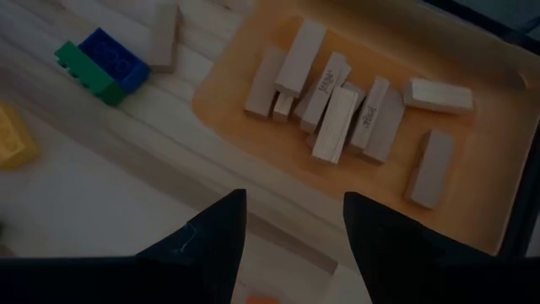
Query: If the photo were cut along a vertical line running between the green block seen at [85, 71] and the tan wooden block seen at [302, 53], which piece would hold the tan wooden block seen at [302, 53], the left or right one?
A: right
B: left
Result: A
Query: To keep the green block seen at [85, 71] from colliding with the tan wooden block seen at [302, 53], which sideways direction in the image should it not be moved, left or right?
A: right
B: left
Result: A
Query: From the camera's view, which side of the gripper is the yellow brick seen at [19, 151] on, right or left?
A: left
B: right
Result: A
